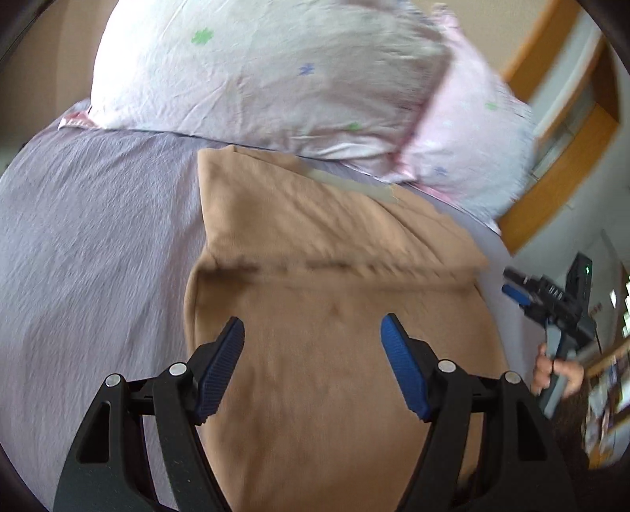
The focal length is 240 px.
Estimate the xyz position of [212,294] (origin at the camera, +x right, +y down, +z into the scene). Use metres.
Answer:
(-0.070, 0.026, 0.156)

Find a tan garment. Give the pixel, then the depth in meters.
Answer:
(323, 315), 0.189 meters

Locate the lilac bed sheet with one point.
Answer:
(97,256)

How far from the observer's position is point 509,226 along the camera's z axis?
1467mm

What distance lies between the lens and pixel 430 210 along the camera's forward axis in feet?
1.34

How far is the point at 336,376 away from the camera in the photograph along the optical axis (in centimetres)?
16.0

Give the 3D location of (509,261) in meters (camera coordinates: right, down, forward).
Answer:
(0.594, 0.013, 0.575)

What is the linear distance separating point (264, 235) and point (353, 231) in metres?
0.11

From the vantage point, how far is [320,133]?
311 mm

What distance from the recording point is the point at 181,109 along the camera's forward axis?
0.22m

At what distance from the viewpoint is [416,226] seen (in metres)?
0.36

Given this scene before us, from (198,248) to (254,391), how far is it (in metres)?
0.12

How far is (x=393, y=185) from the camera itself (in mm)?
405

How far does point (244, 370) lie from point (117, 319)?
0.09 metres

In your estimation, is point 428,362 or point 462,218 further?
point 462,218

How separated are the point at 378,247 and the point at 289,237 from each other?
11.5 cm

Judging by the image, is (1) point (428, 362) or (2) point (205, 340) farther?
(2) point (205, 340)

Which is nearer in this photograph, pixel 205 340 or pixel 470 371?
pixel 205 340

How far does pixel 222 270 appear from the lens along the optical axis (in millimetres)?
170
